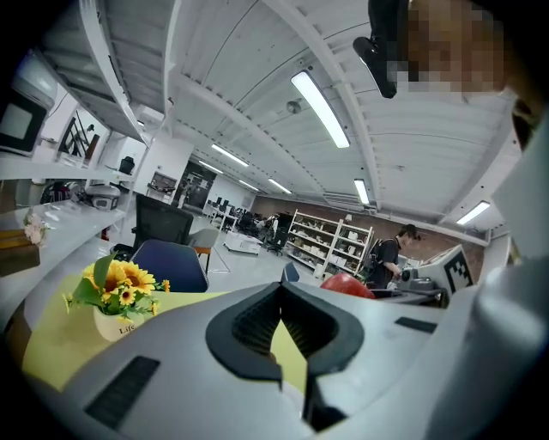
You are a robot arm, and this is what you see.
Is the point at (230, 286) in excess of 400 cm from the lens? No.
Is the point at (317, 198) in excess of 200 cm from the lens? Yes.
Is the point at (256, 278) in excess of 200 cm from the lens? Yes.
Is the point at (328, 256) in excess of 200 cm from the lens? Yes.
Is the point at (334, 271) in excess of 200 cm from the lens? Yes.
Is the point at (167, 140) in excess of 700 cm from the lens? No.
